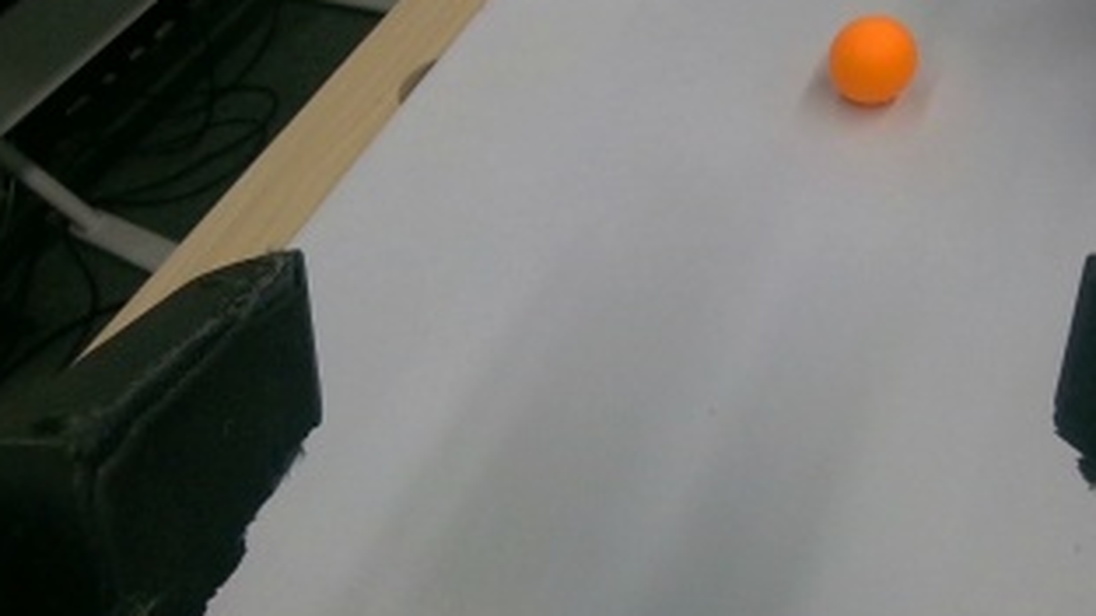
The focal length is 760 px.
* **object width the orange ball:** 3.7 cm.
